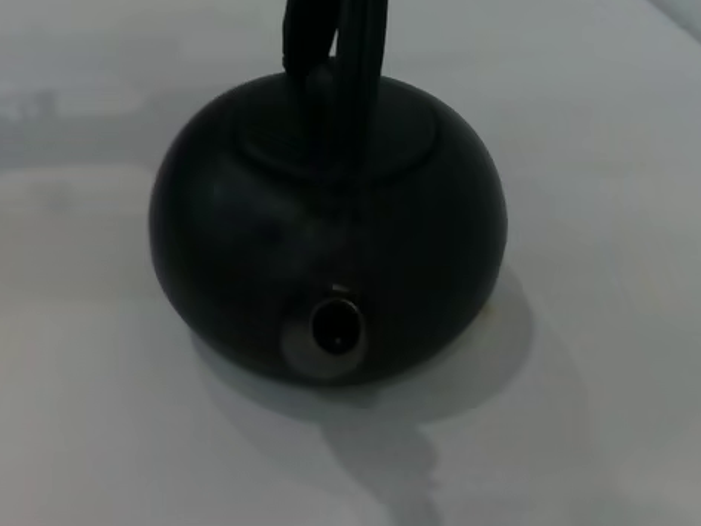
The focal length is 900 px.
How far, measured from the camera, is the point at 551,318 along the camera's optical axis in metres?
0.371

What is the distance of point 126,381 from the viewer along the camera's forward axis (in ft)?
1.088

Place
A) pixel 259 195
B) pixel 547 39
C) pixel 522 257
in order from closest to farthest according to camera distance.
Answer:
pixel 259 195
pixel 522 257
pixel 547 39

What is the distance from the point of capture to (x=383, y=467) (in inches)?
12.14

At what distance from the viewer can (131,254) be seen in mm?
388

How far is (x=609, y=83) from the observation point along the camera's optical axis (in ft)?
1.725

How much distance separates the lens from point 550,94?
513mm

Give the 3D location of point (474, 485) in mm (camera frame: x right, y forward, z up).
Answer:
(42, 305, -75)

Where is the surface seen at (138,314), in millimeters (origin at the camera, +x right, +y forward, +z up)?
(-85, 359, -21)

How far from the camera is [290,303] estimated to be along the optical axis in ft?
0.931

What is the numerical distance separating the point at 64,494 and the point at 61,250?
13.0 cm

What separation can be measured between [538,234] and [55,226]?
21.8 centimetres

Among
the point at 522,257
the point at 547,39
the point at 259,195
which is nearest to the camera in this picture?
the point at 259,195

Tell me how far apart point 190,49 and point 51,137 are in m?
0.117

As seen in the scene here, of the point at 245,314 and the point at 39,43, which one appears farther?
the point at 39,43

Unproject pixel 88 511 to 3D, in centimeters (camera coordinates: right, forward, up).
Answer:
(-8.5, 28.8, -8.1)

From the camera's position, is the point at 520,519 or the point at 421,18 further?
the point at 421,18

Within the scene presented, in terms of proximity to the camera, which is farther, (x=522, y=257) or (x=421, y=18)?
(x=421, y=18)

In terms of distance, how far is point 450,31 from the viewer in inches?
22.48

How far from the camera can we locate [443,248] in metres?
0.297

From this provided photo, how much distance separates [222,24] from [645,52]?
0.848 feet

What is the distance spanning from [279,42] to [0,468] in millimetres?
331

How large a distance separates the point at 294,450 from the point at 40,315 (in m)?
0.122
